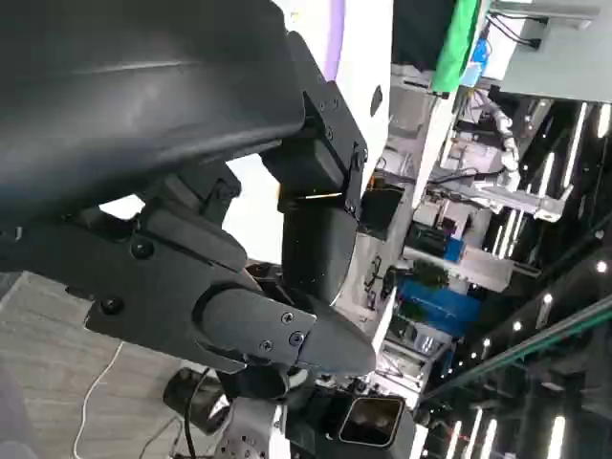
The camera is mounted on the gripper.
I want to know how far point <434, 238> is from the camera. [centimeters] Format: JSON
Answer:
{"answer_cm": 504}
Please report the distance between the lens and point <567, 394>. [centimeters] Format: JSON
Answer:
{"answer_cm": 336}
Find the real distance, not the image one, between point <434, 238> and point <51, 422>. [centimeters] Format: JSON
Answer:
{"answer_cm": 463}
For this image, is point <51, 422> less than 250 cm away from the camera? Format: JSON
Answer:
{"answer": true}
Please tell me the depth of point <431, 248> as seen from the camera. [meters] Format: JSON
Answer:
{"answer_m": 5.04}
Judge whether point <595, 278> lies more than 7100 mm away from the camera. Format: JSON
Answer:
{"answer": false}
